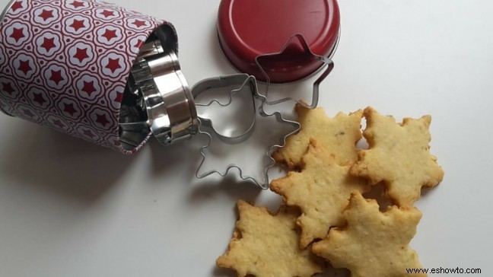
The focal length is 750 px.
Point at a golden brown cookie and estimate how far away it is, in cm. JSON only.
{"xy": [318, 192], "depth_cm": 49.1}
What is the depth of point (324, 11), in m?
0.520
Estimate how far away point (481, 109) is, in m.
0.529
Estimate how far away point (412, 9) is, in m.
0.548
